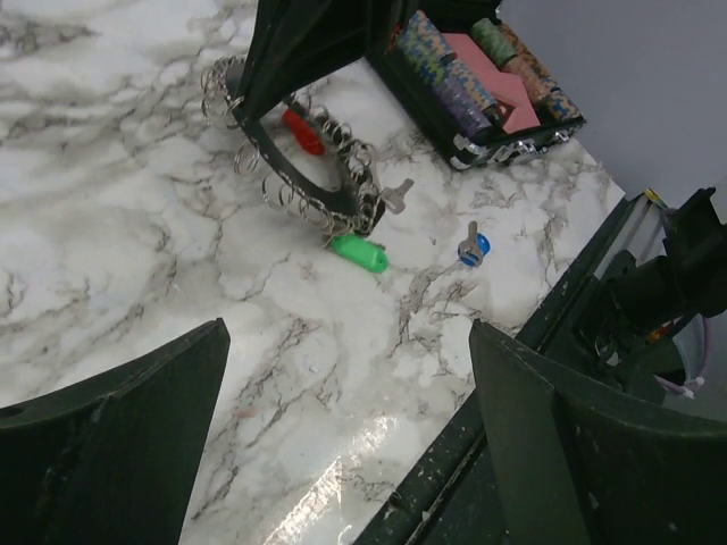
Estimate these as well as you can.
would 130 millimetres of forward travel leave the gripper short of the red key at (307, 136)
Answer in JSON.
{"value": true}
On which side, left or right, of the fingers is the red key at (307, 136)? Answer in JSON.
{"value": "left"}
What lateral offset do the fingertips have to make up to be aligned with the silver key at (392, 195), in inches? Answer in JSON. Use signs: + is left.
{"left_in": -1.1}
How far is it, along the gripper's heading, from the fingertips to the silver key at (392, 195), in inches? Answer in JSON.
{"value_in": 8.7}
